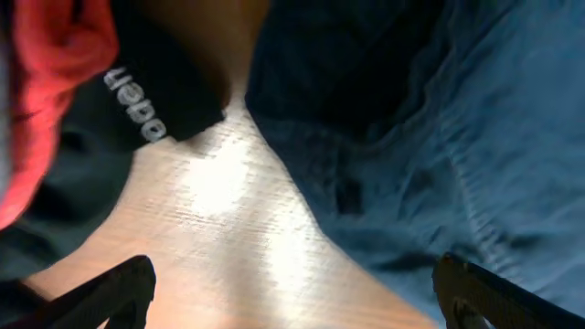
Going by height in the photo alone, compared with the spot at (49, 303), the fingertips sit higher.
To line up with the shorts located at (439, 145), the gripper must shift right.
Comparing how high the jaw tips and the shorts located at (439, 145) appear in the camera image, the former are lower.
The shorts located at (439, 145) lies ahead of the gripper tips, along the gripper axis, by 0.06 m.
